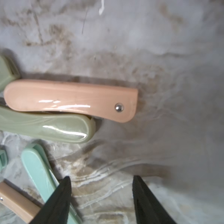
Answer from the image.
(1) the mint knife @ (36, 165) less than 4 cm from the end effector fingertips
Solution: No.
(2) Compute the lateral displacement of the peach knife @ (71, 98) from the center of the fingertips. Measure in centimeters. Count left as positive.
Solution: 2.2
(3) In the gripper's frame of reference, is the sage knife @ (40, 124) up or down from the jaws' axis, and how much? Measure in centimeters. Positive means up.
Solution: 3.6
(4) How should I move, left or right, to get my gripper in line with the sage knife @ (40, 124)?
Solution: left
